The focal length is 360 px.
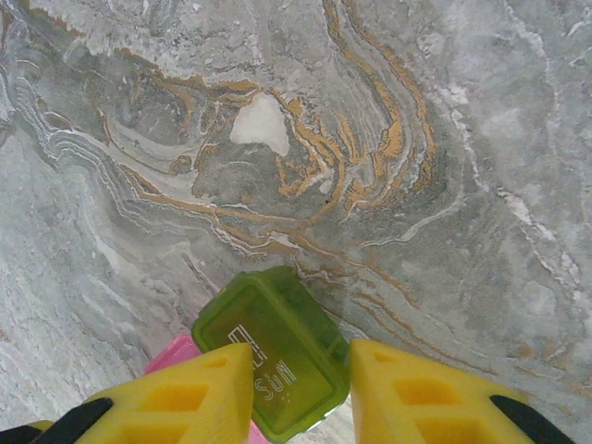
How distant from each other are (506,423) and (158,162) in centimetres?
12.4

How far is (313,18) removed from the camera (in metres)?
0.107

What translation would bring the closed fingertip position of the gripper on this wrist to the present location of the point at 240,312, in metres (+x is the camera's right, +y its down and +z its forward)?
(-0.016, -0.012, 0.000)

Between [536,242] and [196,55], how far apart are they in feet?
0.387

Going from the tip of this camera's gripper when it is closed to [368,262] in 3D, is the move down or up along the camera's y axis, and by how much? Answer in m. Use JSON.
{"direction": "up", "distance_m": 0.024}

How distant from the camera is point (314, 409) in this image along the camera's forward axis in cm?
9.0

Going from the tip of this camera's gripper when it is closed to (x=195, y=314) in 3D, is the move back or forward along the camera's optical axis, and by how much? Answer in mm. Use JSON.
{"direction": "forward", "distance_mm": 37}

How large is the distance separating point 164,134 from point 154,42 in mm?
33

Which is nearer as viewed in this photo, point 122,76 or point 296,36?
point 296,36

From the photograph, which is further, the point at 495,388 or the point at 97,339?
the point at 97,339

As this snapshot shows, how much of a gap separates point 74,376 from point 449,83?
7.20 inches

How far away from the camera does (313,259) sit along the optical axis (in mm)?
112

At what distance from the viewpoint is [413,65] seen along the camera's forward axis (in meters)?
0.098

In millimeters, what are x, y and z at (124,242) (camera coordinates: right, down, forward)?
(-67, 8, 140)

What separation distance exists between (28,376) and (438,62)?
0.696ft

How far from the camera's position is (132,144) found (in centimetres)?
13.5

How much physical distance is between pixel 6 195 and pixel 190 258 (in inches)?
4.09

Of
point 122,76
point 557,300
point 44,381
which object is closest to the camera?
point 557,300

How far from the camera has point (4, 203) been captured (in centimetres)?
16.5

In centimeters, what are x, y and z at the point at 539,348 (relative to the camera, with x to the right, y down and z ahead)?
(6.2, 3.2, 9.2)

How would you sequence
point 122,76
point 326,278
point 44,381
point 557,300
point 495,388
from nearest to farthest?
point 495,388, point 557,300, point 326,278, point 122,76, point 44,381

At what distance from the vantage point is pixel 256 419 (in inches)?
3.78

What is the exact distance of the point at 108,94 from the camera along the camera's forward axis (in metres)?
0.138

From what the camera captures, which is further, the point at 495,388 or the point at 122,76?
the point at 122,76

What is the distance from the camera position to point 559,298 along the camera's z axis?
0.089 metres

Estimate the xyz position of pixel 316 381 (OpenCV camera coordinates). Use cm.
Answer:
(0.5, 3.9, 8.9)

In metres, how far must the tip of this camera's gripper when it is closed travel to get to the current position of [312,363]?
0.005
